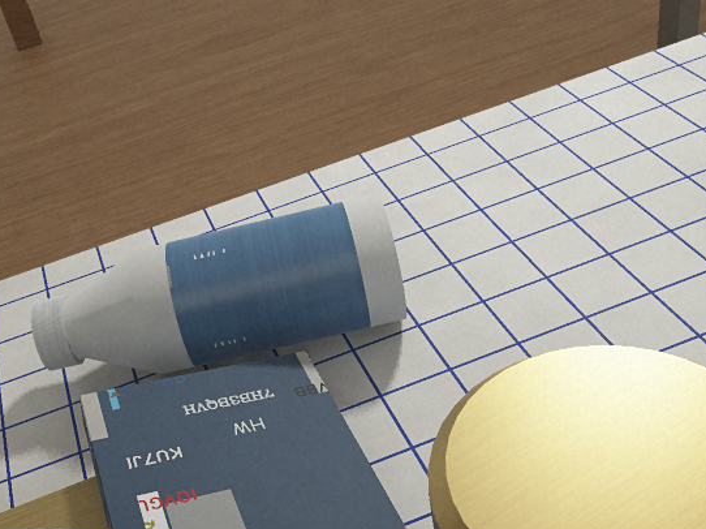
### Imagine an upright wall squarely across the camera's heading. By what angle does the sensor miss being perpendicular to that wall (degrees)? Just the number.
52

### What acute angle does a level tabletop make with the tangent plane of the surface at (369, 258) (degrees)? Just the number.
50

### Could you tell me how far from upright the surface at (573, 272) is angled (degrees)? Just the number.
90

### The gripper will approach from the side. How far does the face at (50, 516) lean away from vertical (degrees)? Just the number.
90

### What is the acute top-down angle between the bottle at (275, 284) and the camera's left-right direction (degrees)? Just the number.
10

